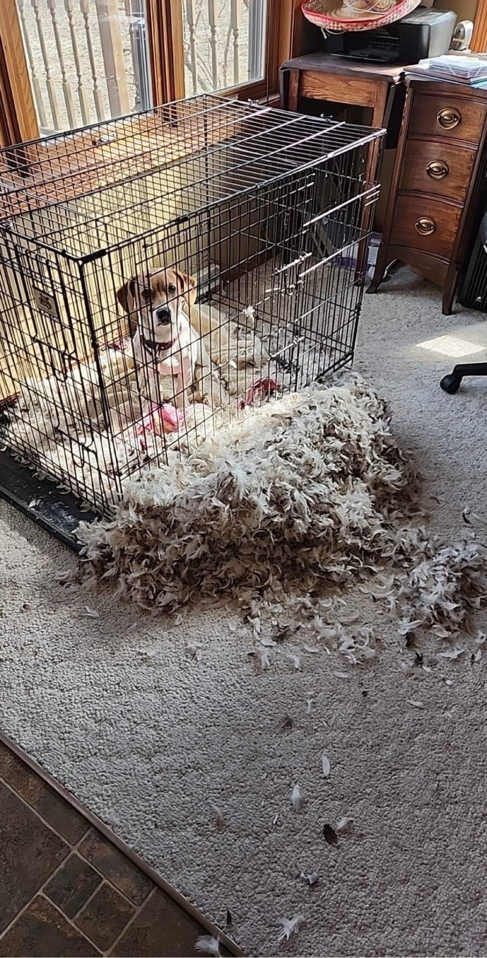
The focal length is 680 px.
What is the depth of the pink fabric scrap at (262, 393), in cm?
216.2
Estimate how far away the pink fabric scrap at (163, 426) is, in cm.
201.4
